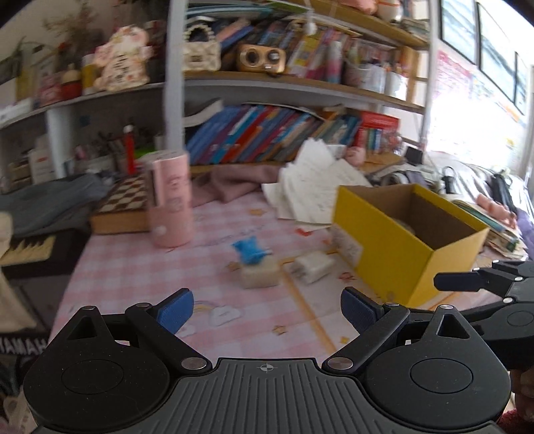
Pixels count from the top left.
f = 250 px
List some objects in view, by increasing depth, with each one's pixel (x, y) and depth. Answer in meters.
1. yellow cardboard box: [396, 238]; 0.311 m
2. blue plastic toy: [250, 253]; 0.357 m
3. pink cylindrical container: [168, 182]; 0.374 m
4. white handbag: [204, 56]; 0.528 m
5. book: [229, 30]; 0.541 m
6. book: [227, 42]; 0.571 m
7. gold radio: [251, 58]; 0.571 m
8. pink cloth: [224, 183]; 0.641 m
9. white paper stack: [305, 191]; 0.652 m
10. book: [217, 124]; 0.704 m
11. book: [237, 130]; 0.729 m
12. book: [270, 112]; 0.733 m
13. book: [205, 159]; 0.742 m
14. book: [272, 122]; 0.749 m
15. book: [242, 141]; 0.750 m
16. book: [290, 114]; 0.754 m
17. book: [296, 128]; 0.782 m
18. book: [265, 148]; 0.787 m

